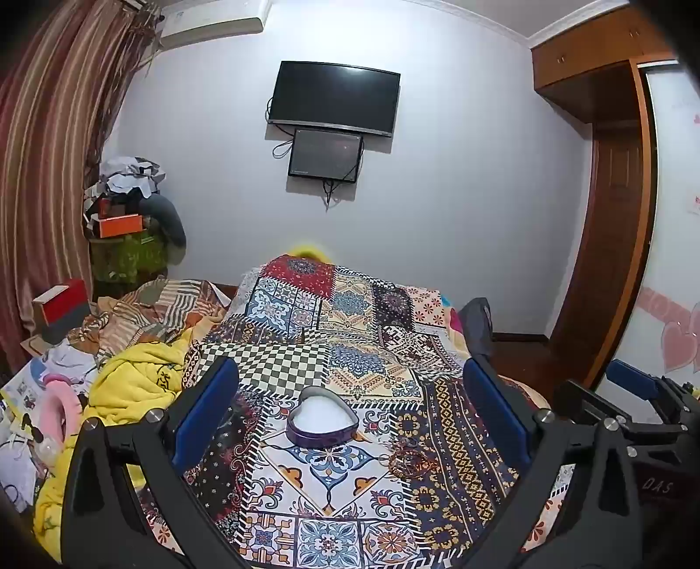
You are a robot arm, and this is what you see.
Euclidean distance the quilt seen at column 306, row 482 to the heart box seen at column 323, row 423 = 9.9 cm
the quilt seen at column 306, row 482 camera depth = 25.5 cm
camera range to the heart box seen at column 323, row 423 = 34.5 cm
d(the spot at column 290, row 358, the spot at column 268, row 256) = 130.0 cm
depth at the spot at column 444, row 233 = 165.0 cm
